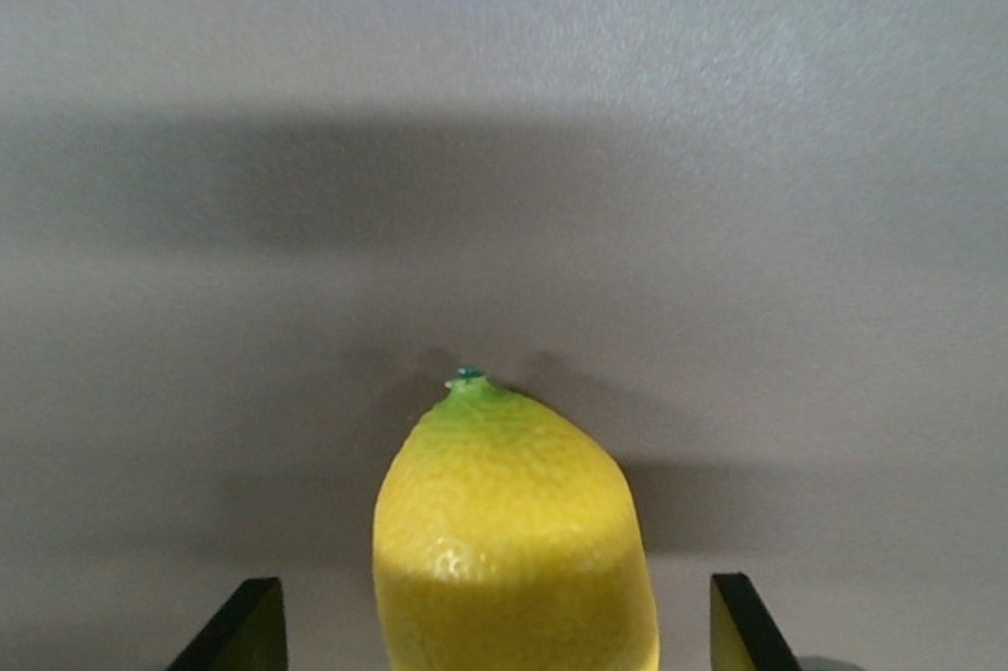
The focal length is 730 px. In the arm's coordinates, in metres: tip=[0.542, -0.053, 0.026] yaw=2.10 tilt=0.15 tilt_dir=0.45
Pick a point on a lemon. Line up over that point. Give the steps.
Lemon: pixel (515, 600)
Spot straight below the gripper: (499, 585)
Error right in the picture: about 0.005 m
Error up in the picture: about 0.014 m (measured parallel to the ground, though from here the point appears below the landing spot)
Picture right, in the arm's axes = (cos(yaw), sin(yaw)) = (cos(2.10), sin(2.10)) = (-0.505, 0.863)
Picture up, in the arm's axes = (-sin(yaw), cos(yaw)) = (-0.863, -0.505)
Move = error right * picture right + error up * picture up = 0.005 * (-0.505, 0.863) + 0.014 * (-0.863, -0.505) = (-0.015, -0.003) m
Goal = tip + move = (0.542, -0.053) + (-0.015, -0.003) = (0.527, -0.056) m
Distance to move = sqrt((-0.015)^2 + (-0.003)^2) = 0.015 m
Lined up before moving (within 0.02 m)? 0.015 < 0.02, so yes
